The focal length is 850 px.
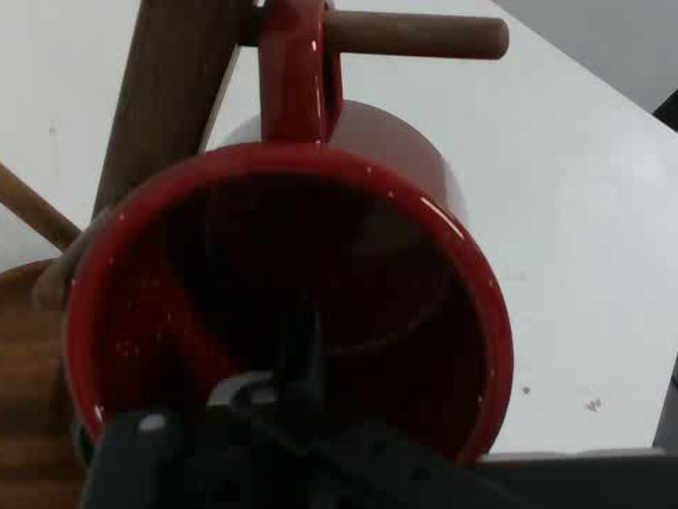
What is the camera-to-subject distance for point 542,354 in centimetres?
55.2

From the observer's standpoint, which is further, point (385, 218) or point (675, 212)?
point (675, 212)

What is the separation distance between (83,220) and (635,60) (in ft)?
3.206

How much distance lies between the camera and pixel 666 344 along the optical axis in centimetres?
60.4

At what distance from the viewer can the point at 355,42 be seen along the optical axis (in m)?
0.177

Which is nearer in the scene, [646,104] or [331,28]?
[331,28]

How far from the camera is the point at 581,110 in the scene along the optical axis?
0.715 meters

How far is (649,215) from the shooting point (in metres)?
0.675

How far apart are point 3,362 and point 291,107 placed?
26.9cm

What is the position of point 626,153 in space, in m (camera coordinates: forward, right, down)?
(0.707, 0.242, -0.085)

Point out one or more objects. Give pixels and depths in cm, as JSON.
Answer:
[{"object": "mug tree", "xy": [202, 11], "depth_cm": 17.3}]

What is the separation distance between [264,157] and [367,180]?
0.020 metres

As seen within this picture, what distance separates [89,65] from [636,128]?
45.9 cm

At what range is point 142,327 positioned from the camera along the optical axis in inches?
8.14

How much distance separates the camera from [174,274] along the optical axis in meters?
0.226

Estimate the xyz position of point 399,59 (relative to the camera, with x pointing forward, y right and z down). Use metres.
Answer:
(0.658, 0.047, -0.153)

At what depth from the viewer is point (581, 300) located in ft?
1.948

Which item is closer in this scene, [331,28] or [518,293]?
[331,28]
